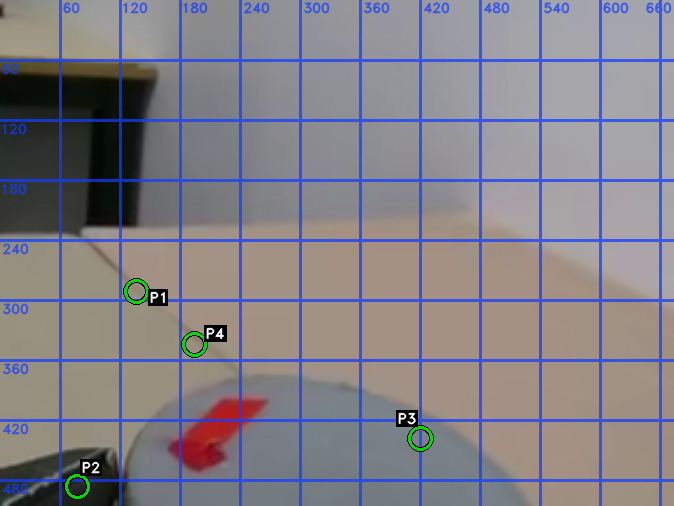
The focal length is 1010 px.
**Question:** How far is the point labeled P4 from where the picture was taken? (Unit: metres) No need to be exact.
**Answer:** 0.58 m, roughly.

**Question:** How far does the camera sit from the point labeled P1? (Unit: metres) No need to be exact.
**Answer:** Looks like 0.64 m.

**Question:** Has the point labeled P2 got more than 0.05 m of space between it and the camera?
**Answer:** Yes

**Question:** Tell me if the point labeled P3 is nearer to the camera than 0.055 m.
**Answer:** No

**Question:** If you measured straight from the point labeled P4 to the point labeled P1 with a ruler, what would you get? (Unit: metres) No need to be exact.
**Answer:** Around 0.08 m, point to point.

